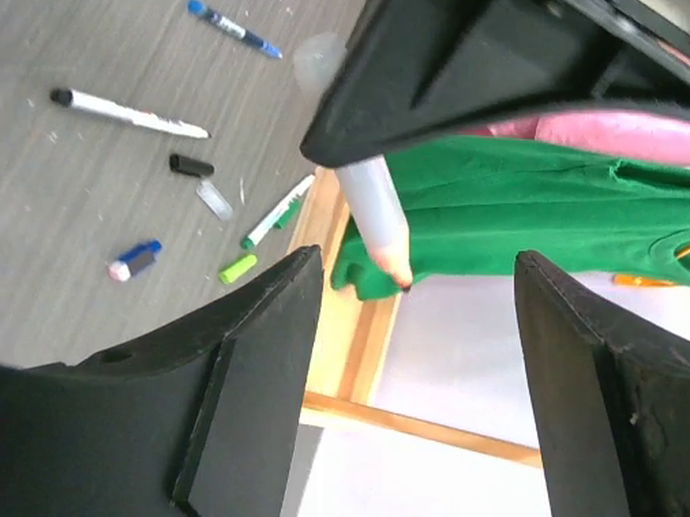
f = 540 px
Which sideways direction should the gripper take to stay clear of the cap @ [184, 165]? Right.
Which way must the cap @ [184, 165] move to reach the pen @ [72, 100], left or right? Left.
